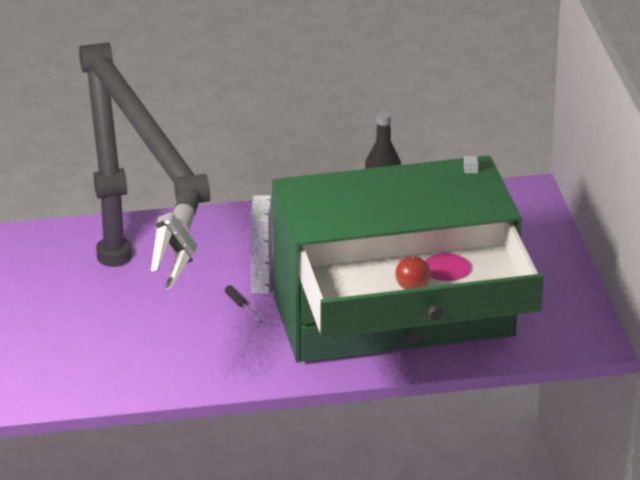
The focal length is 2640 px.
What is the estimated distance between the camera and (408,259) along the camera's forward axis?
5113 millimetres

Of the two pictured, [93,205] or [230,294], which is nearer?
[230,294]

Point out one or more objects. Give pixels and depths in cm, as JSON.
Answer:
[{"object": "coaster", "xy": [448, 266], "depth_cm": 520.0}]

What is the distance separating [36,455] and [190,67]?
1.861 metres

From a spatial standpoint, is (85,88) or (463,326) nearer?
(463,326)

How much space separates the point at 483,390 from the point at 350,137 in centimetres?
122.7

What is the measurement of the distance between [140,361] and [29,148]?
6.966 ft

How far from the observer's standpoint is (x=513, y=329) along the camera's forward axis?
5335 millimetres

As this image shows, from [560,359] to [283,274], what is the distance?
0.581m

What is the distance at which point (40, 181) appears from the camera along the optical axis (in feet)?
23.438

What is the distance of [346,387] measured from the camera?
5.199m

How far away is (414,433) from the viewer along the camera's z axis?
6199 millimetres

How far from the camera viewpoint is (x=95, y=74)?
17.745 ft

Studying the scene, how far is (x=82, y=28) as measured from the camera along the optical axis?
7871 mm

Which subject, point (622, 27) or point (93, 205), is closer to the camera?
point (93, 205)

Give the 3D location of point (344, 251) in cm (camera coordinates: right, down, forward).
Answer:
(4.8, 2.3, 520.4)

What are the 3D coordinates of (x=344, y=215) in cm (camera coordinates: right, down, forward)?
(4.8, -4.8, 519.8)

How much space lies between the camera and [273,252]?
5396 mm
